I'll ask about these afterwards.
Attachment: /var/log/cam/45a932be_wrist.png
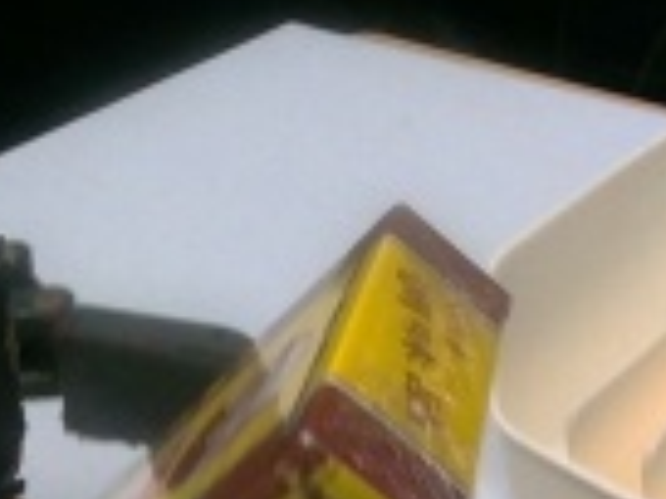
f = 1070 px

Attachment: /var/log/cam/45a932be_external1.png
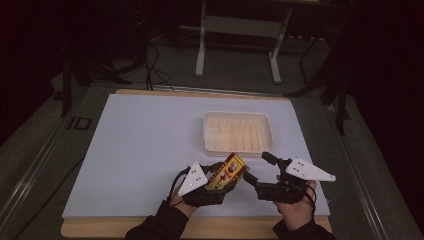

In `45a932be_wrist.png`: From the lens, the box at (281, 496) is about 11.1 cm away.
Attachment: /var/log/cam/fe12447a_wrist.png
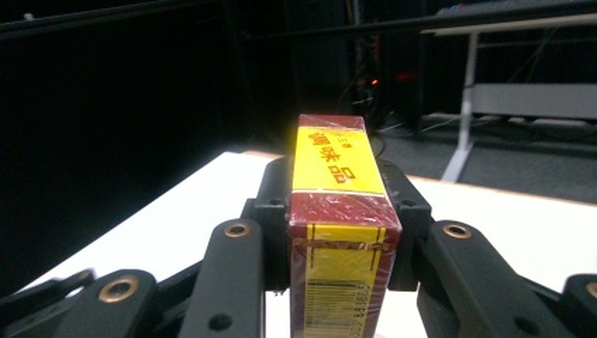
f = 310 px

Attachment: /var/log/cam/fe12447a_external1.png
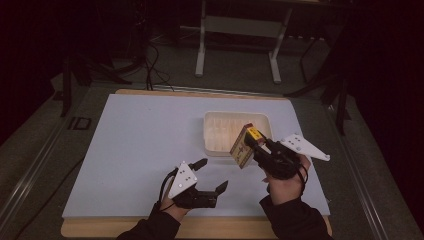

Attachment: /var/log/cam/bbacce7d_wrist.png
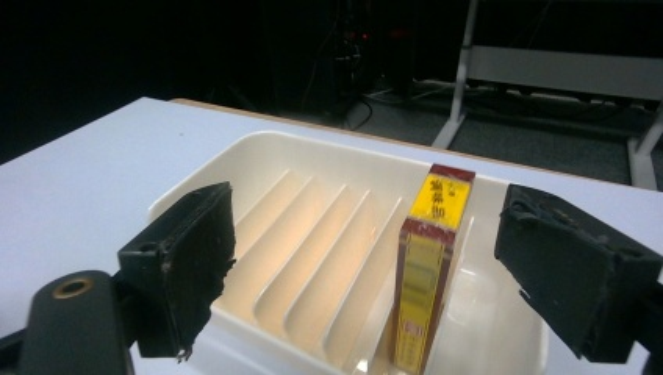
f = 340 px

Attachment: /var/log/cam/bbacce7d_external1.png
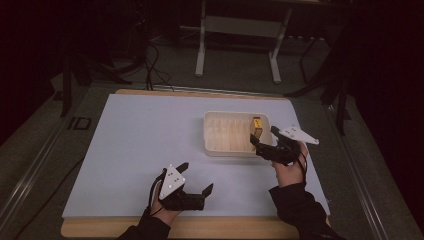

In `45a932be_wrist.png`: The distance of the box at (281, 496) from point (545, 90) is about 54.7 cm.
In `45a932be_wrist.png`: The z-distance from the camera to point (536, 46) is 168.8 cm.
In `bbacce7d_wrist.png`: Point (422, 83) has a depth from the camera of 218.4 cm.
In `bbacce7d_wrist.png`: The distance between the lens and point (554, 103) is 188.7 cm.
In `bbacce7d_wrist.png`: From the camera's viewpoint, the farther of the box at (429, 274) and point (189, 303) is the box at (429, 274).
